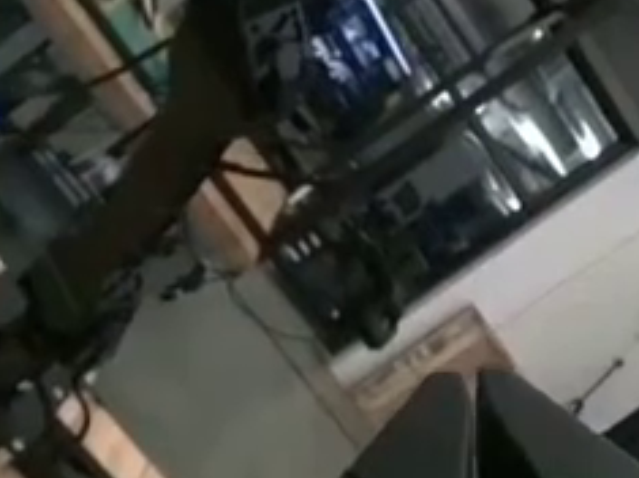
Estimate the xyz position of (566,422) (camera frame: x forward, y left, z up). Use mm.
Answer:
(86, -25, -18)

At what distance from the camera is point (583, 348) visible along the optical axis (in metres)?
4.811

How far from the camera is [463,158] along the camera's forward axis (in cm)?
491.1

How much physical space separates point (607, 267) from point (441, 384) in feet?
16.258

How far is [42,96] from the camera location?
295.2cm

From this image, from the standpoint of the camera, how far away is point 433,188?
494.0cm

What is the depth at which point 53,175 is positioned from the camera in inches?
122.50

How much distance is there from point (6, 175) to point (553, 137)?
3.052 metres

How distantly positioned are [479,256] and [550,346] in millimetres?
641

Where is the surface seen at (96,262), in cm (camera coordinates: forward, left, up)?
(65.8, 16.1, -1.7)

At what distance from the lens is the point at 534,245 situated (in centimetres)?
484.8

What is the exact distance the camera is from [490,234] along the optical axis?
4896 mm

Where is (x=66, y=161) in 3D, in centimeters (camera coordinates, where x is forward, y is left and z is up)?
(321.3, 88.5, 27.1)

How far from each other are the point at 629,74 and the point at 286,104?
4600mm

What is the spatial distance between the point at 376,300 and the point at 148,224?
160.5cm

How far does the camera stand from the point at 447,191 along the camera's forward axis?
4929 mm

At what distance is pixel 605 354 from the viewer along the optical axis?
15.718 feet
